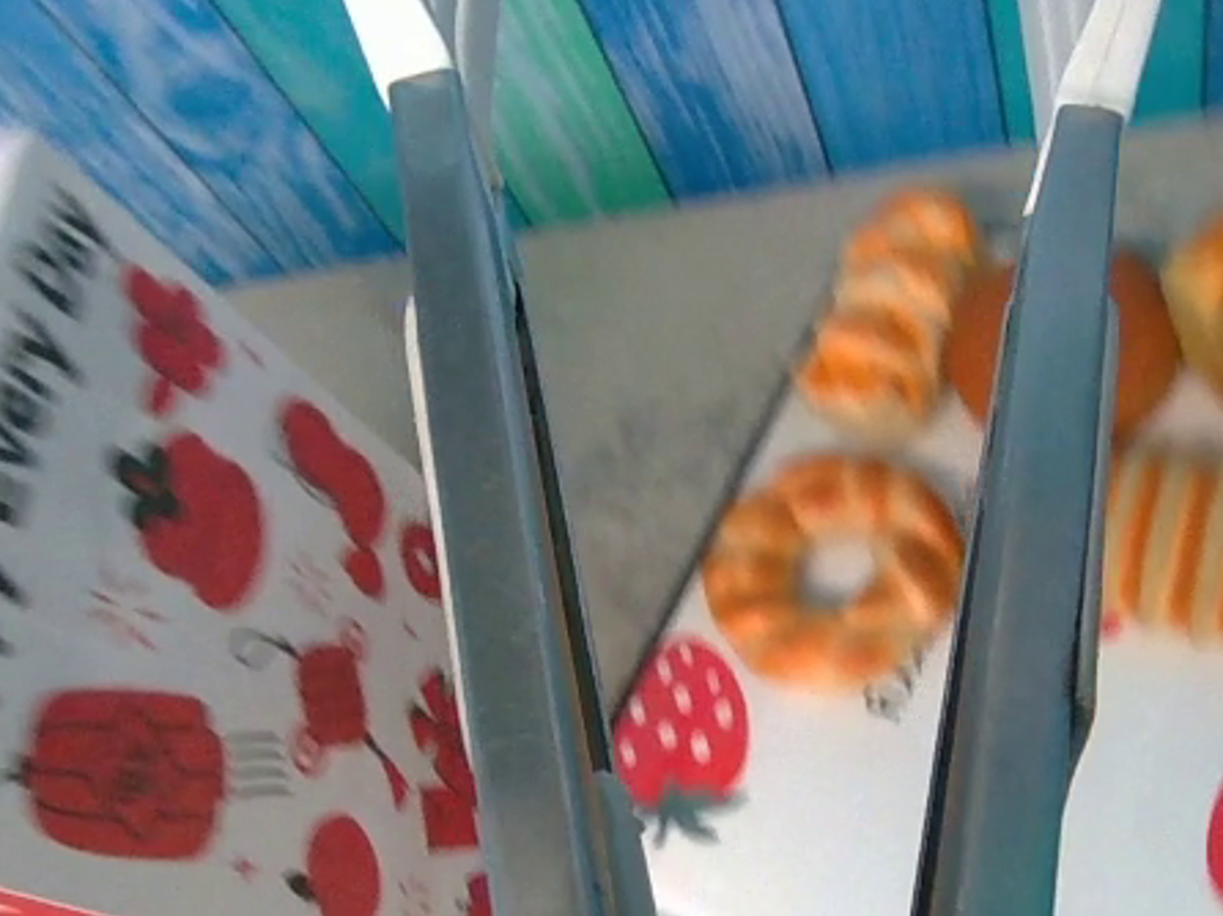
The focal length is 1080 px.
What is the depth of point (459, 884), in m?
0.40
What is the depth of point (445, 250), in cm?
9.4
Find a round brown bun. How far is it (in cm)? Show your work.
Position in the image: (977, 322)
Opposite edges: (962, 400), (988, 265)
Span in the image = sqrt((988 - 962)^2 + (400 - 265)^2) = 137 px
Physical span: about 6.1 cm
Distance = focal length * physical span / span in the image = 1080 * 6.1 / 137 = 48.1 cm
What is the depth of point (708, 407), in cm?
52.4
